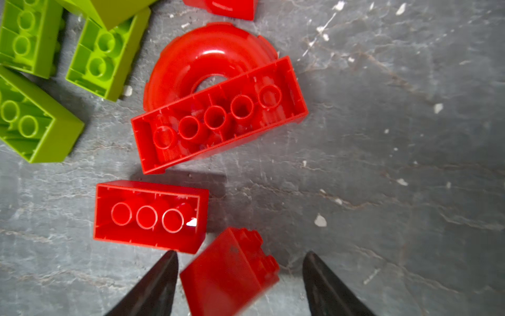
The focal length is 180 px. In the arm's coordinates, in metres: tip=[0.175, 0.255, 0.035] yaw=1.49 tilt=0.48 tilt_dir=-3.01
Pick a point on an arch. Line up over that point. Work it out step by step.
Arch: pixel (210, 52)
Where the gripper would land: (244, 237)
Gap right in the picture ≈ -0.019 m
Gap up in the picture ≈ 0.112 m
Picture right, in the arm's axes = (cos(yaw), sin(yaw)) = (cos(1.49), sin(1.49)) = (0.081, 0.997)
Picture up, in the arm's axes = (-sin(yaw), cos(yaw)) = (-0.997, 0.081)
Move = gap right × picture right + gap up × picture up = -0.019 × (0.081, 0.997) + 0.112 × (-0.997, 0.081) = (-0.113, -0.010) m
Goal = tip + move = (0.175, 0.255) + (-0.113, -0.010) = (0.062, 0.245) m
Length of the move = √((-0.113)² + (-0.010)²) = 0.113 m
Already lined up (within 0.02 m)? 0.113 ≥ 0.02, so no
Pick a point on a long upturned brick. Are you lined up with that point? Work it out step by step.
Long upturned brick: pixel (218, 114)
Where the gripper would land: (244, 237)
Gap right in the picture ≈ -0.013 m
Gap up in the picture ≈ 0.073 m
Picture right, in the arm's axes = (cos(yaw), sin(yaw)) = (cos(1.49), sin(1.49)) = (0.081, 0.997)
Picture up, in the arm's axes = (-sin(yaw), cos(yaw)) = (-0.997, 0.081)
Move = gap right × picture right + gap up × picture up = -0.013 × (0.081, 0.997) + 0.073 × (-0.997, 0.081) = (-0.074, -0.007) m
Goal = tip + move = (0.175, 0.255) + (-0.074, -0.007) = (0.101, 0.248) m
Length of the move = √((-0.074)² + (-0.007)²) = 0.074 m
Lined up (within 0.02 m)? 0.074 ≥ 0.02, so no
